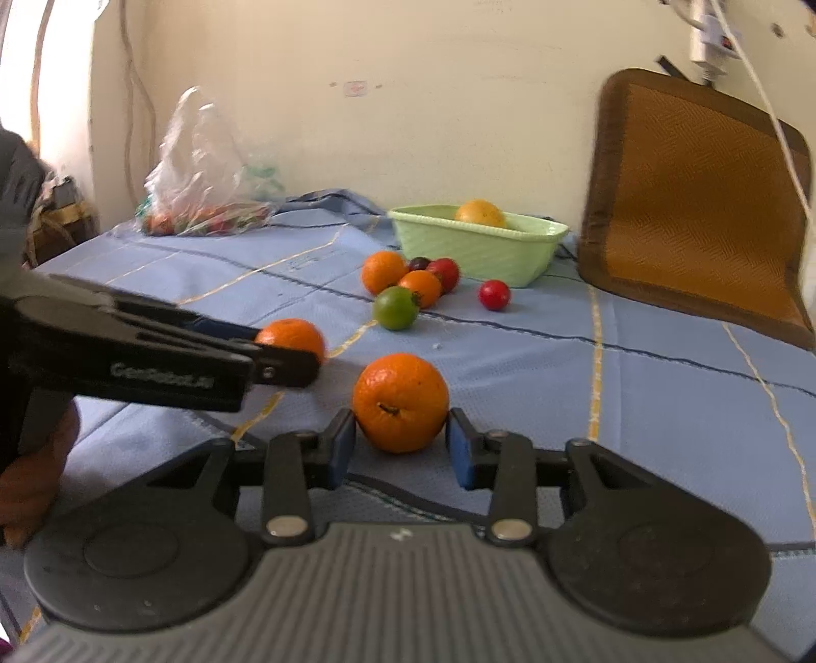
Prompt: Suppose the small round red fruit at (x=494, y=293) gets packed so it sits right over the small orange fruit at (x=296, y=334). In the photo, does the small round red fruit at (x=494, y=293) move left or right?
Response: Left

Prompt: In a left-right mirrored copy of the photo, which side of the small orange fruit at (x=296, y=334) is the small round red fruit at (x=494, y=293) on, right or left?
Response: Left

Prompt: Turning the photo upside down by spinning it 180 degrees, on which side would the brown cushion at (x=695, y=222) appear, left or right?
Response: Left

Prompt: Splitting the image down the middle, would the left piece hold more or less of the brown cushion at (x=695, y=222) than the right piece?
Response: Less

